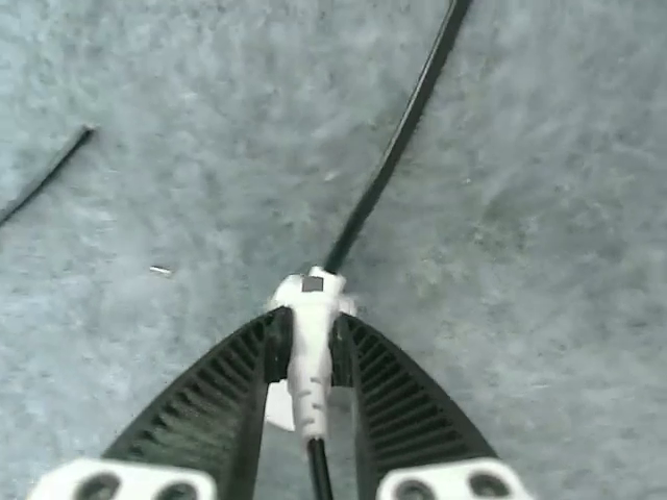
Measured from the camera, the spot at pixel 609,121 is 14.6 cm away.
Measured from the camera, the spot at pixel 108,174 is 17.2 cm away.
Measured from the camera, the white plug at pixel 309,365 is 13.1 cm away.
